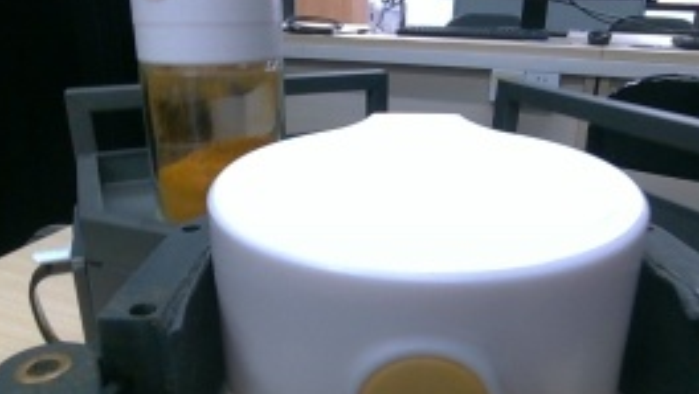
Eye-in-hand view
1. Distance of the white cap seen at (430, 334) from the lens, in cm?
About 6.0 centimetres.
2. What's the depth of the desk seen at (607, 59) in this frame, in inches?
About 56.9 inches.
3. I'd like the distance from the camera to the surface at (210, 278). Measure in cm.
About 8.2 centimetres.
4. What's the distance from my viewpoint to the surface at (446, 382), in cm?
About 6.1 centimetres.
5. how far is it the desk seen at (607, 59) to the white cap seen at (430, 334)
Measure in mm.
About 1570 millimetres.
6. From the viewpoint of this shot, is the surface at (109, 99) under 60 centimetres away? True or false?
True.
